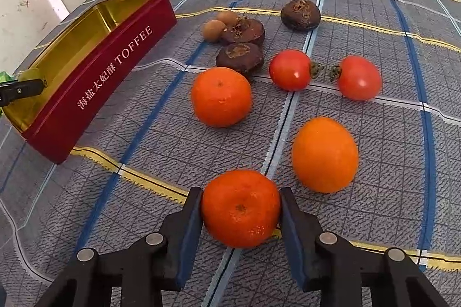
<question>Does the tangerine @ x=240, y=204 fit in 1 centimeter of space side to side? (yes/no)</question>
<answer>no</answer>
